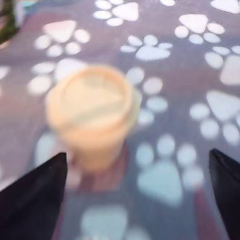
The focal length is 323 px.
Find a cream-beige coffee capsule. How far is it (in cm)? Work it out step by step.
Pixel: (91, 112)
Opposite edges: (61, 140), (132, 87)
Span in the image = √((132 − 61)² + (140 − 87)²) = 89 px
True span ≈ 3.5 cm
Depth = focal length × true span / span in the image = 323 × 3.5 / 89 = 12.7 cm
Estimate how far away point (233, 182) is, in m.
0.106
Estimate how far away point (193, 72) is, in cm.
18.8
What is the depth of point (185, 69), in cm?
18.9
